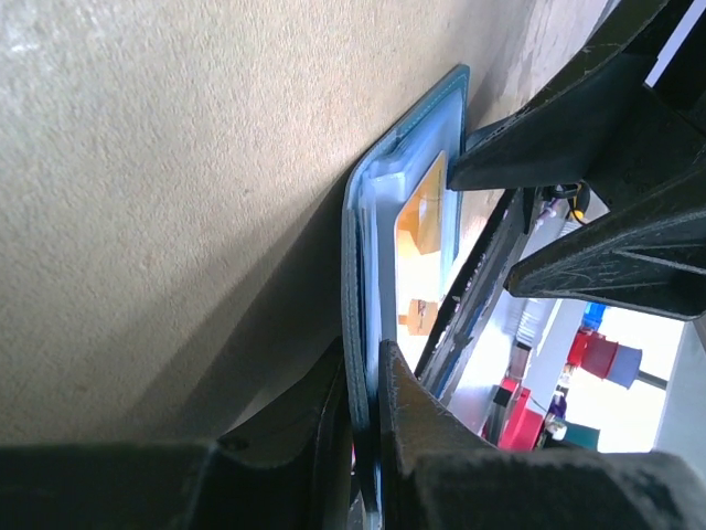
I'd like the distance from the camera to point (210, 377).
a. 6 centimetres
b. 3 centimetres
c. 12 centimetres
d. 1 centimetre
c
I'd like the distance from the camera to point (428, 274).
a. 19 centimetres
b. 9 centimetres
c. 4 centimetres
a
I'd like the distance from the camera to point (629, 348).
a. 248 centimetres
b. 429 centimetres
a
I'd like the distance from the camera to point (247, 25).
a. 9 centimetres
b. 25 centimetres
c. 18 centimetres
d. 13 centimetres
a
I'd like the distance from the camera to point (207, 128).
a. 14 centimetres
b. 9 centimetres
b
I'd like the distance from the camera to point (504, 246).
a. 336 centimetres
b. 79 centimetres
c. 38 centimetres
d. 163 centimetres
c
dist point (114, 264) to point (428, 274)?
a. 3 centimetres
b. 7 centimetres
c. 4 centimetres
d. 13 centimetres
d
